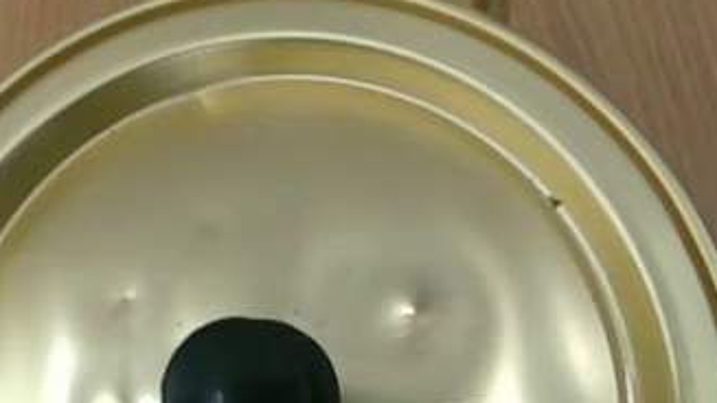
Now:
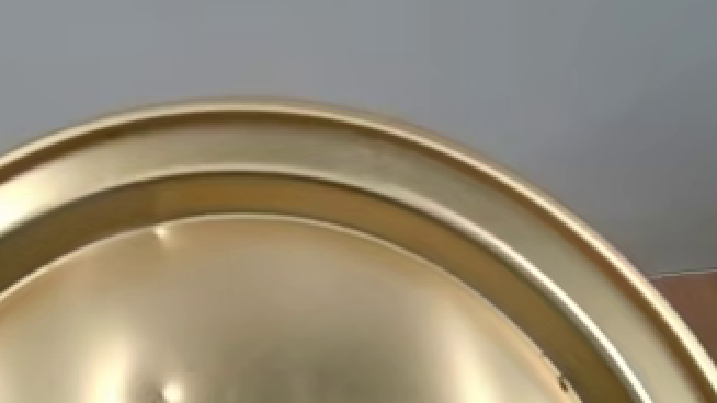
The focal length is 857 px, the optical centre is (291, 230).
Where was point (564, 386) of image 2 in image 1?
moved
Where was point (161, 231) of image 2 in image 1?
moved
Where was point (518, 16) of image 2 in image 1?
out of view
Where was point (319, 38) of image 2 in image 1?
out of view
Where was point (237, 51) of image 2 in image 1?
out of view
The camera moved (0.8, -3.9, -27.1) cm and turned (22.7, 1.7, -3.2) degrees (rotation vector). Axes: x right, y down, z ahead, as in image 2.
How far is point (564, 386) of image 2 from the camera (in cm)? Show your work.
Same point in image 1: it moved, so can't triangulate
Depth ≈ 13.3 cm
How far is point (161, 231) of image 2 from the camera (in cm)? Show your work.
Same point in image 1: it moved, so can't triangulate
Depth ≈ 14.5 cm
